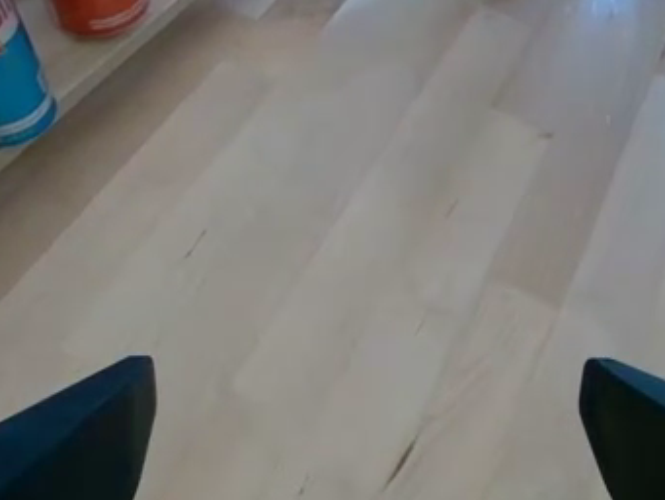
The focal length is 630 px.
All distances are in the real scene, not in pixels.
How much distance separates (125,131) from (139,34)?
0.209ft

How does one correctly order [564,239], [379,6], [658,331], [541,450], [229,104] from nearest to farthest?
[541,450] → [658,331] → [564,239] → [229,104] → [379,6]

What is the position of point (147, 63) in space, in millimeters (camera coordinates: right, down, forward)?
(-135, -135, 456)

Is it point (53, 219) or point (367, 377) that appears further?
point (53, 219)

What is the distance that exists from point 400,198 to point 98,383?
330mm

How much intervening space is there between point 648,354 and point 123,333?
29.5cm

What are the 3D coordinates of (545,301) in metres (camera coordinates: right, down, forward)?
(0.124, 0.031, 0.374)

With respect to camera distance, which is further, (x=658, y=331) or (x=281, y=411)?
(x=658, y=331)

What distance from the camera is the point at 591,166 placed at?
1.408ft

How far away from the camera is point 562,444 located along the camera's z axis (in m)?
0.33

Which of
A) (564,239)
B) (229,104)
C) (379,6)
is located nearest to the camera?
(564,239)

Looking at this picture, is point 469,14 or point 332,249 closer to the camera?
point 332,249

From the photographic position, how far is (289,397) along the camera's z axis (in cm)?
33.4

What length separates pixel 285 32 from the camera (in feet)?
1.58

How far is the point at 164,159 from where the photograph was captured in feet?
1.35

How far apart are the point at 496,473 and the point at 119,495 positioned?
0.27 meters

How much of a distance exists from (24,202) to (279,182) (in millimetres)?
161

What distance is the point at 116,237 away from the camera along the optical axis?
14.90 inches

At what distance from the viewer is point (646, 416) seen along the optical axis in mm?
89

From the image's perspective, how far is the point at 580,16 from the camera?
20.08 inches

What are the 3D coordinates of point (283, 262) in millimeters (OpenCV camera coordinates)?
(-30, 8, 376)

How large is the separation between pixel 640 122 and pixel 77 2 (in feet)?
1.25

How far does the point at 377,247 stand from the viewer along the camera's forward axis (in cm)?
38.6
